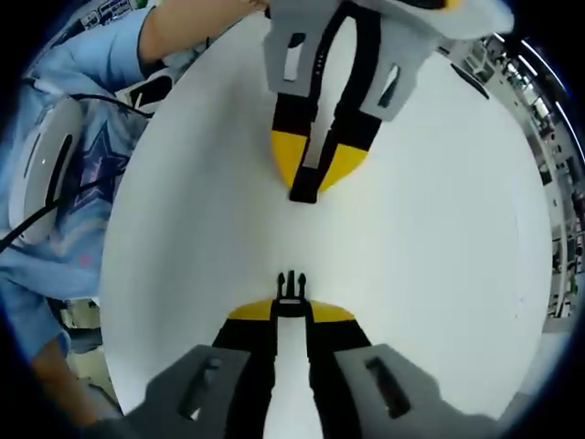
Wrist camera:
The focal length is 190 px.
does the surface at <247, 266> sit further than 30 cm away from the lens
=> nope
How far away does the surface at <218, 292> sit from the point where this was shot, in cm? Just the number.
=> 12.9
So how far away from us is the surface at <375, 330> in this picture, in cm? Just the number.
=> 12.5
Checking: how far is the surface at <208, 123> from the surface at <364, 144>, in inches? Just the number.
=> 5.8
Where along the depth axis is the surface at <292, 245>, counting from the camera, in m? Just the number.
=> 0.140
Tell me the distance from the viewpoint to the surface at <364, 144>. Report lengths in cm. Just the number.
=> 10.6
